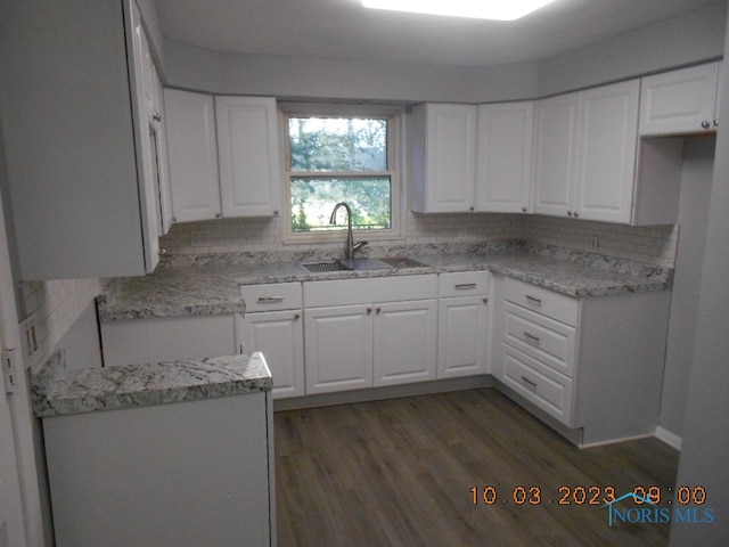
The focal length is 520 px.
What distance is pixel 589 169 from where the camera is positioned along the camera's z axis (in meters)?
3.12

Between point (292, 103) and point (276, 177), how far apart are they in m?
0.61

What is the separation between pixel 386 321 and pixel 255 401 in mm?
2066

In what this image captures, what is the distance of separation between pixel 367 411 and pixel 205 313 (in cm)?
139

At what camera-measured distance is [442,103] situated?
365cm

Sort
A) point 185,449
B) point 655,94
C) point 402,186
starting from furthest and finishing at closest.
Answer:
1. point 402,186
2. point 655,94
3. point 185,449

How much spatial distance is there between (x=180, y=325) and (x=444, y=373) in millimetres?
1899

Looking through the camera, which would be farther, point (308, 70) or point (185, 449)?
point (308, 70)

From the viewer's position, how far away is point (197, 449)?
57.3 inches

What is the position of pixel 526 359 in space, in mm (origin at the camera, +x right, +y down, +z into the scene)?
(1036, 549, 3328)

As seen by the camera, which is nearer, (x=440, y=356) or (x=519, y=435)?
(x=519, y=435)

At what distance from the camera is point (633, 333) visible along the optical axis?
2.94 metres

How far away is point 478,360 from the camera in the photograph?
3.72m

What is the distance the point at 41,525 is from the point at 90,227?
2.49 ft

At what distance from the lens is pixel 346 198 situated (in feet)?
12.9

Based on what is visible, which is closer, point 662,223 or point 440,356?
point 662,223

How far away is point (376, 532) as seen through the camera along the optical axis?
7.42ft

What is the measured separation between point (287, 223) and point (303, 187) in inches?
11.5

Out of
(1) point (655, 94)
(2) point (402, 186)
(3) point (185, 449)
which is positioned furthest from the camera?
(2) point (402, 186)

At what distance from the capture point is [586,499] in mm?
2477

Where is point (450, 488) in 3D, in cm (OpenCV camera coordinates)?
(42, 106, 257)

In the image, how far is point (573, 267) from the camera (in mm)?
3445

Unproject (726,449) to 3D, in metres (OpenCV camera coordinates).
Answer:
(1.17, 0.57, 1.68)
